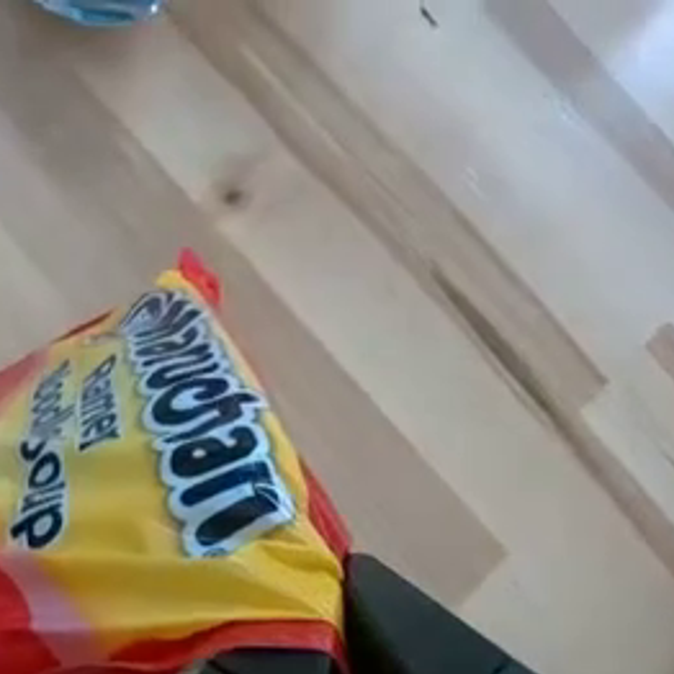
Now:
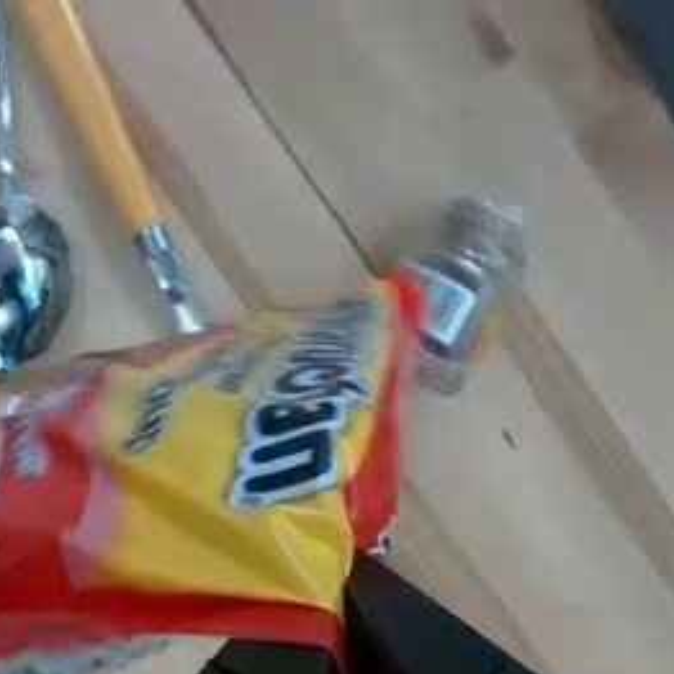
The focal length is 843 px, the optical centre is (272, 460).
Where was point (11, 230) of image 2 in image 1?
out of view
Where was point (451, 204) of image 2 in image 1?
out of view
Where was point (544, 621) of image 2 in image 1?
[510, 225]
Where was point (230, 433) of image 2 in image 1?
moved
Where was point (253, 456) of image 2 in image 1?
moved
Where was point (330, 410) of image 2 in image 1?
moved
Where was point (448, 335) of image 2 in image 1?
out of view
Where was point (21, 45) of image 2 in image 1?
out of view
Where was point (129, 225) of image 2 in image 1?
out of view
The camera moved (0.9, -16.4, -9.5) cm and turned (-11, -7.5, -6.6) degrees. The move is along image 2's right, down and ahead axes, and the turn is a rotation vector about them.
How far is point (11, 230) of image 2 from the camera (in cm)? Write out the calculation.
Same point in image 1: out of view, so can't triangulate
Estimated depth ≈ 27.8 cm
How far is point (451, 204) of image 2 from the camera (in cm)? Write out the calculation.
Same point in image 1: out of view, so can't triangulate
Estimated depth ≈ 29.9 cm
